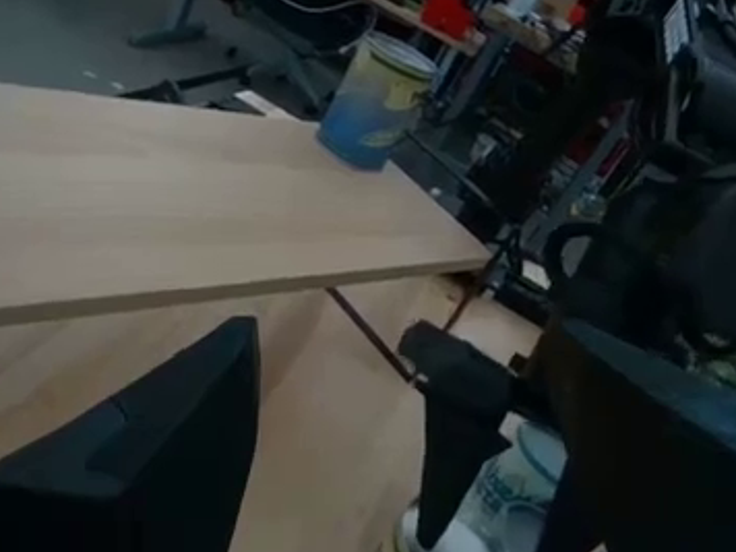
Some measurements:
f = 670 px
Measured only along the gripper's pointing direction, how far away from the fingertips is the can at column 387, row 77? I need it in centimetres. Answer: 43.9 cm in the pointing direction.
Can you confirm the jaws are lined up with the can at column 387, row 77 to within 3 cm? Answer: yep
